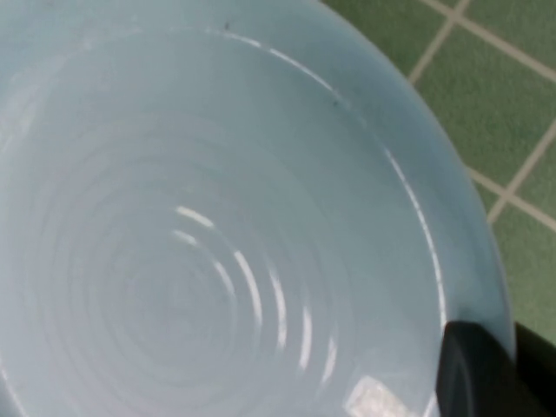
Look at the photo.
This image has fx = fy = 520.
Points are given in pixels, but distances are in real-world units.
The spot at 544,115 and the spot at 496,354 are 121 mm apart.
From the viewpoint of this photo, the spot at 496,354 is 95 mm away.
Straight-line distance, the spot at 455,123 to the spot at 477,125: 7 mm.
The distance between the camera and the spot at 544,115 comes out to 185 mm.
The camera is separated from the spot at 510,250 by 188 mm.
